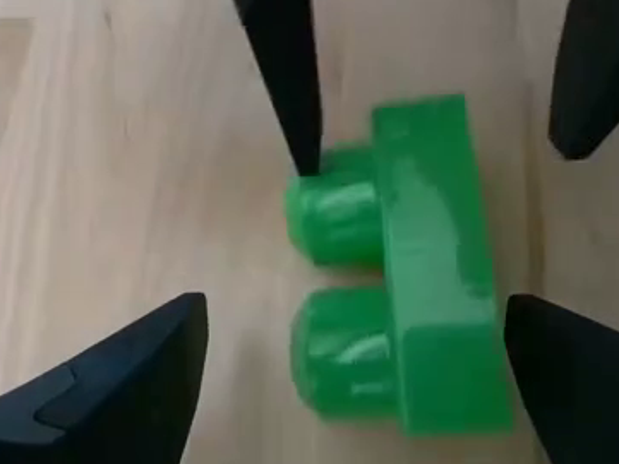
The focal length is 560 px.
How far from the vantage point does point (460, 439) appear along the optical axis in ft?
0.392

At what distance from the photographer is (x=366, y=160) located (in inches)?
4.66

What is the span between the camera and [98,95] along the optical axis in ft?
0.504

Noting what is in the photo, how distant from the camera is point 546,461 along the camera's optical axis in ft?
0.383

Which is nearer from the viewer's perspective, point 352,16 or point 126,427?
point 126,427

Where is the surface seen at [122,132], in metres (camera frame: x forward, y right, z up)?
(0.149, -0.051, 0.027)

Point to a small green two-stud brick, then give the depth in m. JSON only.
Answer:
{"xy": [431, 266], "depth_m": 0.097}

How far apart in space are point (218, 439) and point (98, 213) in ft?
0.212

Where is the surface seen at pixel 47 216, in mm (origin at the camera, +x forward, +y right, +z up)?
(144, -69, 4)

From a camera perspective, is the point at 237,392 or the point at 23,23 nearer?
the point at 237,392

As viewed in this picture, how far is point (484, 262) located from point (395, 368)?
2.4 cm

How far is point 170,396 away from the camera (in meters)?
0.085

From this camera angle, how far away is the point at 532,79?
143mm

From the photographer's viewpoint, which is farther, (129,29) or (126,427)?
(129,29)

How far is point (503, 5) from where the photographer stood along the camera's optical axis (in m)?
0.150

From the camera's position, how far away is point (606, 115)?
0.098 m

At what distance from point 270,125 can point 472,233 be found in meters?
0.068

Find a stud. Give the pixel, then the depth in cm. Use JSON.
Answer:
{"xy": [326, 216], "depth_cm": 11.5}

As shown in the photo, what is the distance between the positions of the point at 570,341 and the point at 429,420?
26mm
